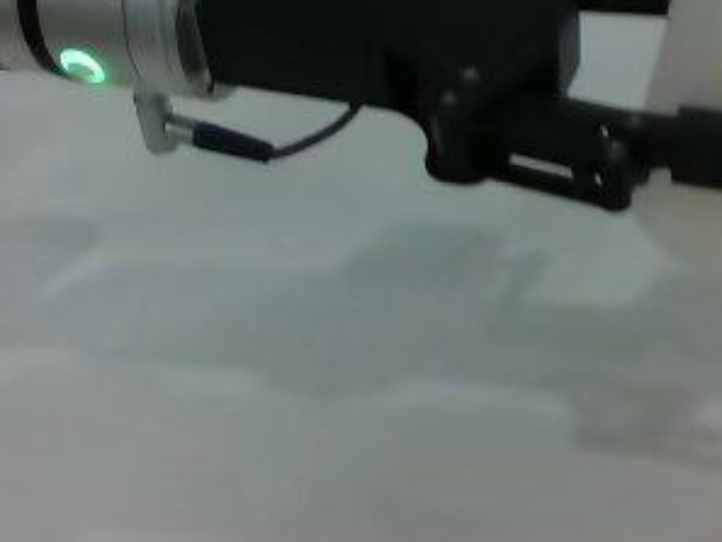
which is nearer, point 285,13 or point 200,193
Looks like point 285,13.

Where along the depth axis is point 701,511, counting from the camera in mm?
395 millimetres.

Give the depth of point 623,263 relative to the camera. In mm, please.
Estimated at 505 millimetres.

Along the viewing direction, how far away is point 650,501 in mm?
It's about 401 millimetres away.

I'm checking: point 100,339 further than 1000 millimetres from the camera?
No

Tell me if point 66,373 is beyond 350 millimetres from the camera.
Yes

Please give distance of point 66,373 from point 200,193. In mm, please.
It's about 123 millimetres.

